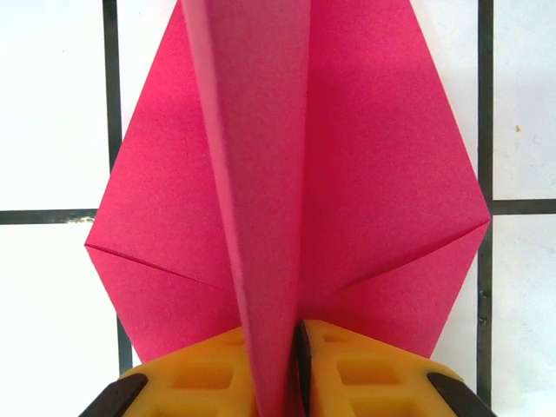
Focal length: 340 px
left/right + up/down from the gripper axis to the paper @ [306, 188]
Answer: 0.2 in to the right; 1.5 in up
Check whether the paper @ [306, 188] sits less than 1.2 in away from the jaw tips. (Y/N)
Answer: N
